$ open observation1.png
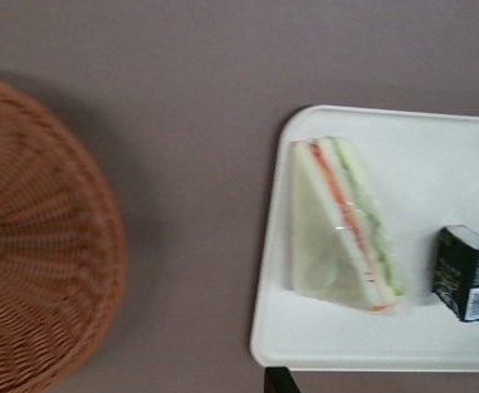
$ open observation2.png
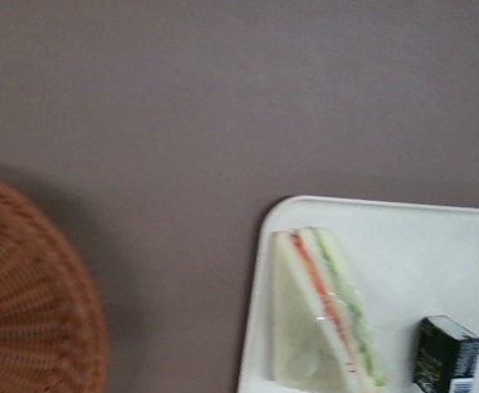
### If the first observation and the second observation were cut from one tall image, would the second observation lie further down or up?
up

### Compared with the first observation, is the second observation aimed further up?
yes

